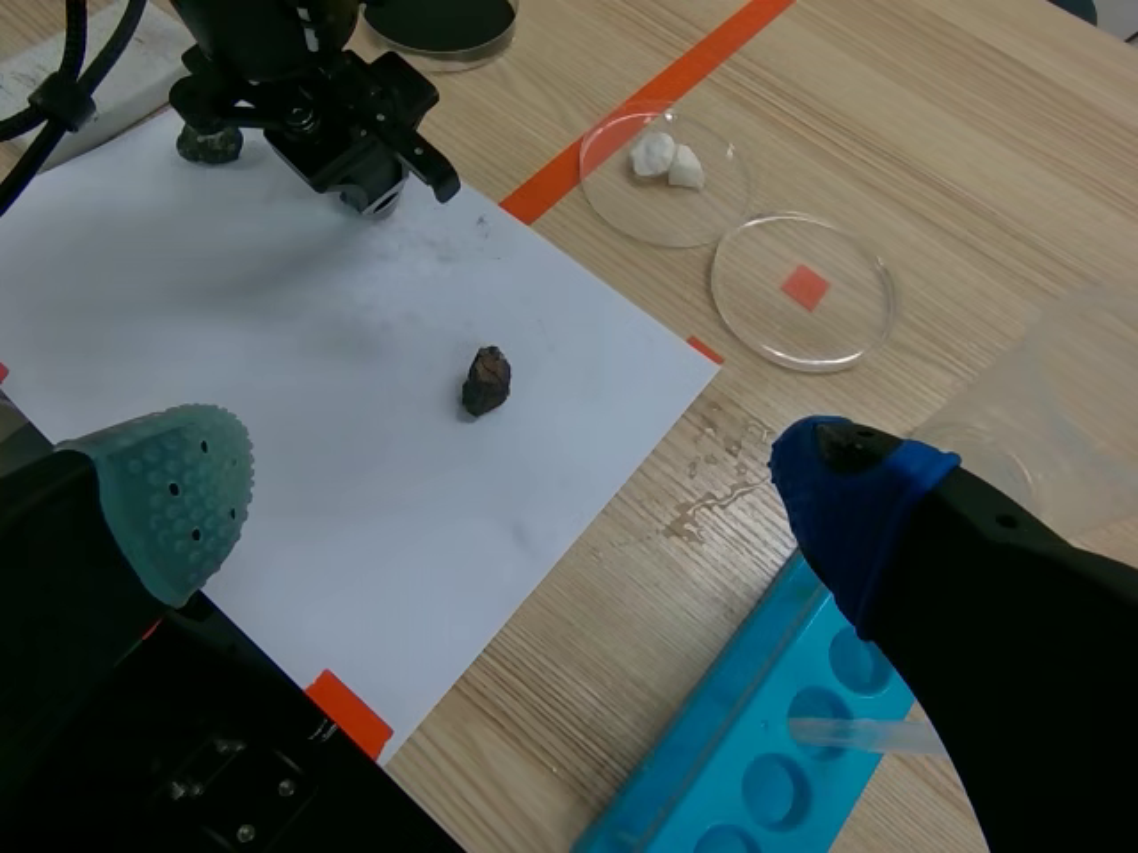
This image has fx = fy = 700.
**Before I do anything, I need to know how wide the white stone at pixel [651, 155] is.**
About 0.023 m, judging by the image.

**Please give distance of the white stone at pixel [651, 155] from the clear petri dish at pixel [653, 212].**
0.029 m

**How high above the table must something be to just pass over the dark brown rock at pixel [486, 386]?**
Its top is 0.020 m up.

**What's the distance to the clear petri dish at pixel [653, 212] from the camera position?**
About 0.354 m.

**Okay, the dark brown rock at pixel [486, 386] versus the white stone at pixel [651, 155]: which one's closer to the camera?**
The dark brown rock is nearer the lens.

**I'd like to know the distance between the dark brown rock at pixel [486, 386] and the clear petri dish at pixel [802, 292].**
0.167 m or so.

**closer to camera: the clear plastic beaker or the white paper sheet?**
Closer: the clear plastic beaker

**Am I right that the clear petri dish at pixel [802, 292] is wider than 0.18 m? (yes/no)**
No

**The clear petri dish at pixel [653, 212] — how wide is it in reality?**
Maybe 0.093 m.

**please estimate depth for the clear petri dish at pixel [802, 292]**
The clear petri dish at pixel [802, 292] sits about 0.343 m away.

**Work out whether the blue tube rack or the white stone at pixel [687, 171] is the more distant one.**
The white stone is the farther one.

